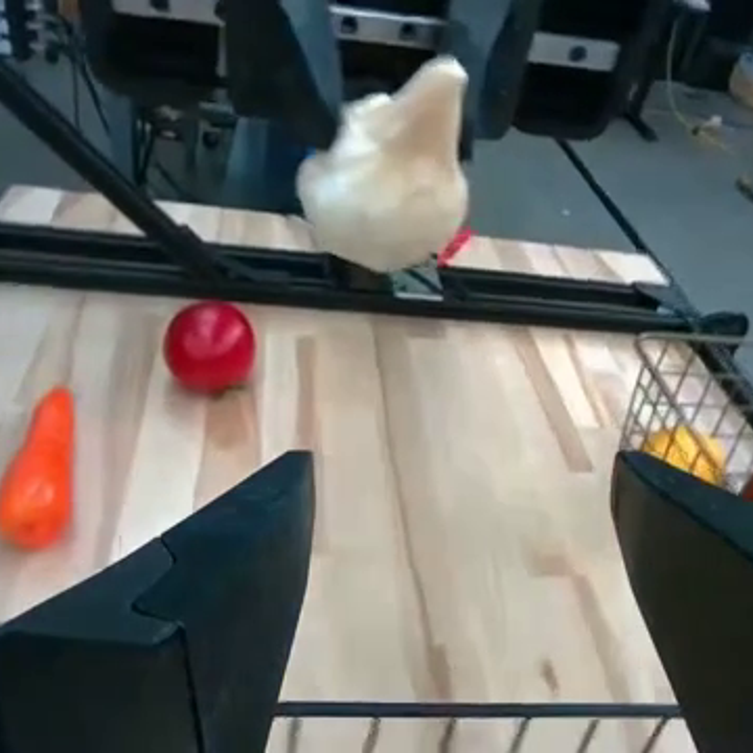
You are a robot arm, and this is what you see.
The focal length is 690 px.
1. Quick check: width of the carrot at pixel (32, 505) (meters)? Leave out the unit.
0.037
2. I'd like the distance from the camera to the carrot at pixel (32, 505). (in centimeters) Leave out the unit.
38.3
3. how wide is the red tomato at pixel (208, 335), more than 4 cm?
Yes
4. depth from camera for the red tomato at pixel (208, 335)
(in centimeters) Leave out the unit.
50.6
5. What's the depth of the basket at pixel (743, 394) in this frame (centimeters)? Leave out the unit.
66.2
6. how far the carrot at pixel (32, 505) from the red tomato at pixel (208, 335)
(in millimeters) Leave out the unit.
171
